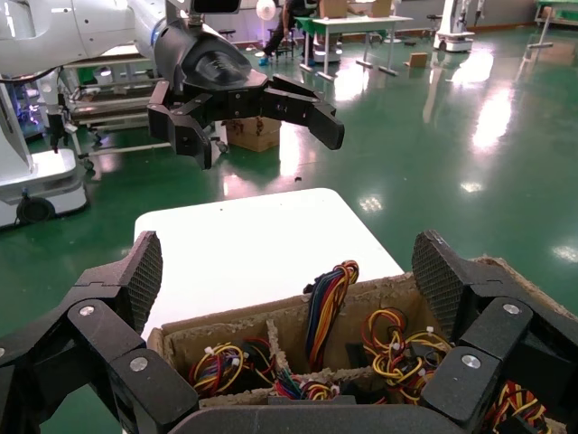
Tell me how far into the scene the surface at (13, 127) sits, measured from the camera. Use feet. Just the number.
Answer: 6.7
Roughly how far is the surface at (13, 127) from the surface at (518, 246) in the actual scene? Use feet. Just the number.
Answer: 9.2
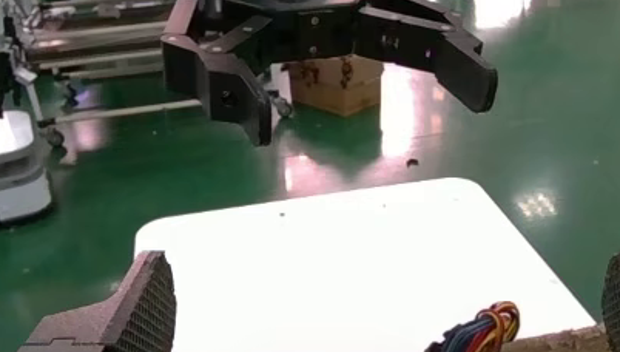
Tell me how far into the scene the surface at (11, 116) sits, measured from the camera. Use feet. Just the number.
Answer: 8.4
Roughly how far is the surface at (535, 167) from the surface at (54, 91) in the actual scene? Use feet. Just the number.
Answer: 8.2
